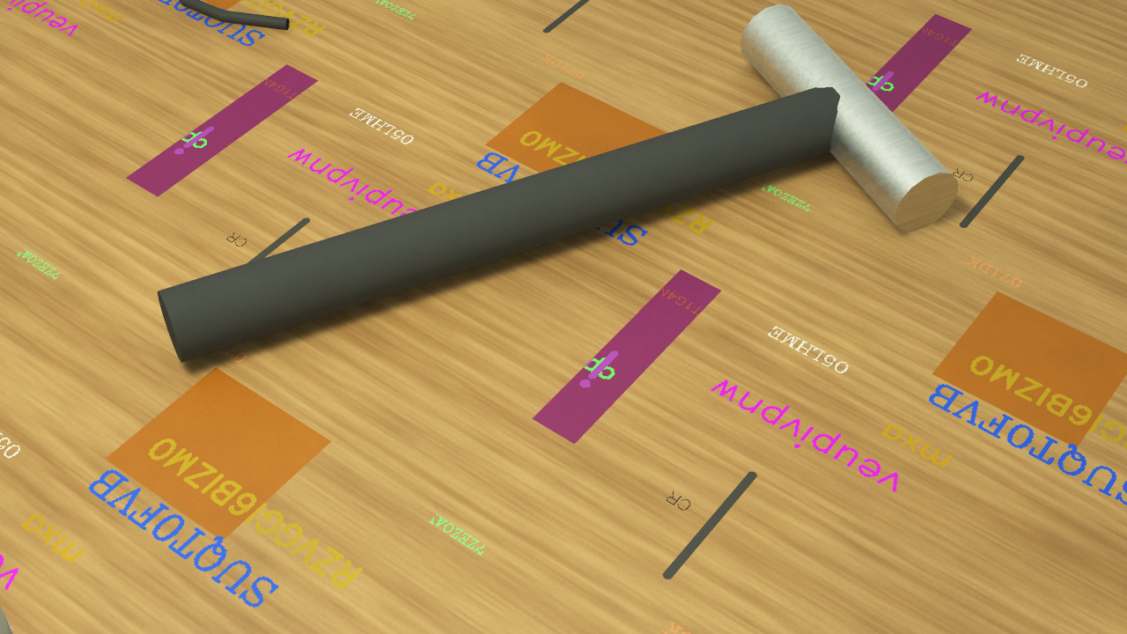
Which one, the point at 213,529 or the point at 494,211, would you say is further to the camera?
the point at 494,211

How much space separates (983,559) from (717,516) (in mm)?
81

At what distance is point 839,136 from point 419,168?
0.514ft

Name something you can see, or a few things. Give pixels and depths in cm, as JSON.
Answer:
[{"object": "hammer", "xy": [585, 197], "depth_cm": 55.8}]

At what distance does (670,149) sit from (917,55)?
0.141 metres

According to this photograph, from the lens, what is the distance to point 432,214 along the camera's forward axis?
0.545 meters

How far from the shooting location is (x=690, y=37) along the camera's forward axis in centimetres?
65.7

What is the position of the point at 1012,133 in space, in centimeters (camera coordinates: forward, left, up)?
(61.8, -17.4, 7.1)

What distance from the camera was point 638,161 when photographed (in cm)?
56.6

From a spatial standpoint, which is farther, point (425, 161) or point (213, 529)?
point (425, 161)

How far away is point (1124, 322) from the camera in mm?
549

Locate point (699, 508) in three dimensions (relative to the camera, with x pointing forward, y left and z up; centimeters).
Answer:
(49.3, -4.2, -5.9)

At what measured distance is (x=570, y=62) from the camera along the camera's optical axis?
0.645 meters

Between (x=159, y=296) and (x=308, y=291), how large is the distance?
0.158 ft

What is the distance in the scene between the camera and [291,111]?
62.2 cm

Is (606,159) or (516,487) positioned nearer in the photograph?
(516,487)

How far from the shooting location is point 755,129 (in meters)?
0.580

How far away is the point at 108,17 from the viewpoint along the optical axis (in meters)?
0.662
